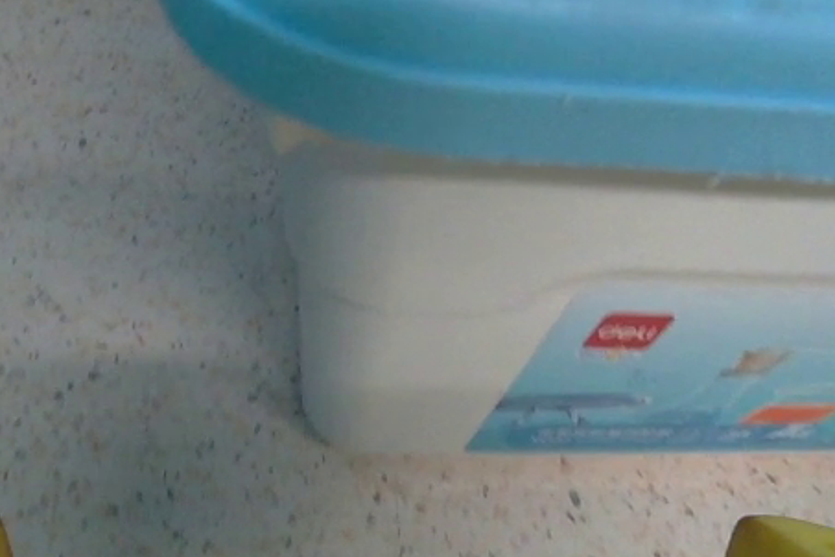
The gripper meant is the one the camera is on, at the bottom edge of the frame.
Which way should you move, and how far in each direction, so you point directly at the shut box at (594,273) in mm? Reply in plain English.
The move is 42 millimeters right and 16 millimeters up.

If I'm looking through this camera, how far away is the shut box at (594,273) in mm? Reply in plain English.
The shut box at (594,273) sits about 131 millimeters away.

